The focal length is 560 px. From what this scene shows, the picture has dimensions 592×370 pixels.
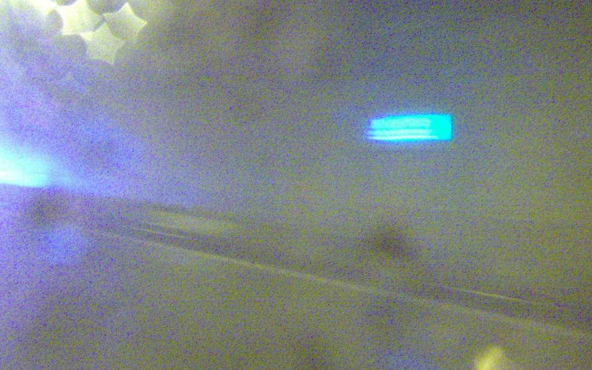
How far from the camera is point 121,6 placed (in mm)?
10502

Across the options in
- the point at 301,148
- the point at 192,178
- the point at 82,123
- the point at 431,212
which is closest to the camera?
the point at 431,212

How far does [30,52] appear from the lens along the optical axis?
44.8 feet

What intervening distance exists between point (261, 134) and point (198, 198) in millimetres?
1769

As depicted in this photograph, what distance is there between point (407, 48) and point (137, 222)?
6465 mm

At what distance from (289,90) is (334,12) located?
52.2 inches

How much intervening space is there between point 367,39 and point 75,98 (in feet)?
26.4

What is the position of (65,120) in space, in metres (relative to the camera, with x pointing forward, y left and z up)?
(13.01, 5.41, 1.47)

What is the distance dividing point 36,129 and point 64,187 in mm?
2379

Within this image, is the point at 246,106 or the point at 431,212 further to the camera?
the point at 246,106

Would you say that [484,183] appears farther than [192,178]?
No

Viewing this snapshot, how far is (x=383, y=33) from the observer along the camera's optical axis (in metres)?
6.96

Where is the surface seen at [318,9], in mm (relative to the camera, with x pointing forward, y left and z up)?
(7542, -318, 2357)

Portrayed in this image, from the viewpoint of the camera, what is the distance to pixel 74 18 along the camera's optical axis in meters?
11.8

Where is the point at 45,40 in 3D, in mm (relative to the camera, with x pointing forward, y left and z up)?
(12942, 5937, 3338)

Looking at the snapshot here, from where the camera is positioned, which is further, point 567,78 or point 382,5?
point 382,5

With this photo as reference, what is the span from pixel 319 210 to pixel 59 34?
27.3 feet

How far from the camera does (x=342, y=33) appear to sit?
7.32m

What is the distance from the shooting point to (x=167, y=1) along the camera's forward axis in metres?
9.58

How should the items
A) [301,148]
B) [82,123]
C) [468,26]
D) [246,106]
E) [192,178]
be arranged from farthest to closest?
[82,123] > [192,178] > [246,106] > [301,148] > [468,26]

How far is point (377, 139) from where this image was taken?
23.5 feet

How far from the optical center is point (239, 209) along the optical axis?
883 cm

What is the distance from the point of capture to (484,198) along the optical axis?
20.3 feet
